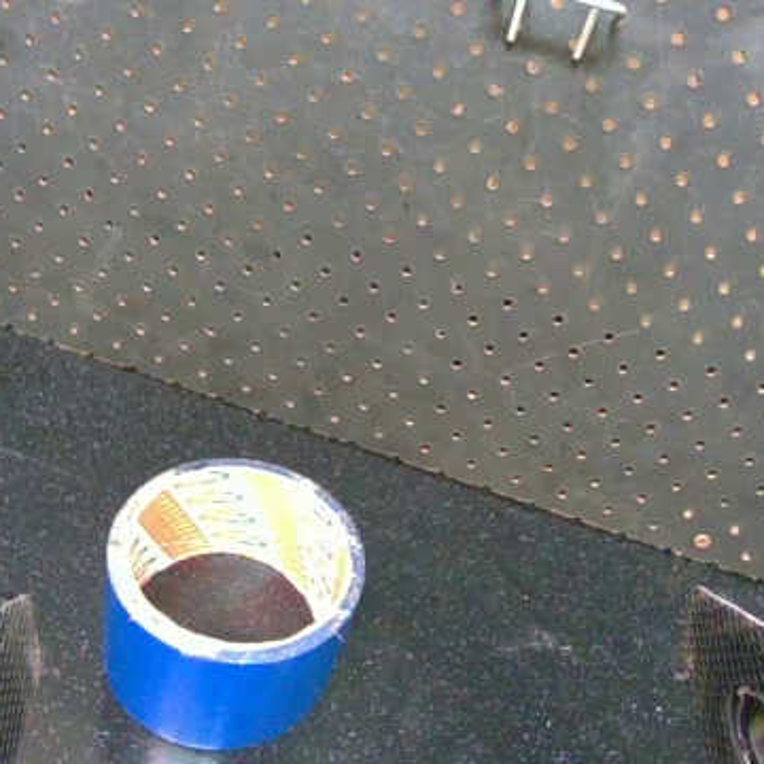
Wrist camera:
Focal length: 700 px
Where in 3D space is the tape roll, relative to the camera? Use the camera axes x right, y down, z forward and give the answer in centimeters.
(-4.2, 8.7, 21.0)

